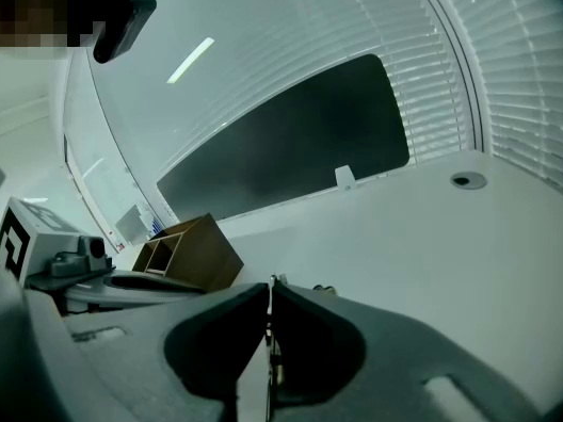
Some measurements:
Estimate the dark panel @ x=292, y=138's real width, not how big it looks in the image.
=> ~25.0 cm
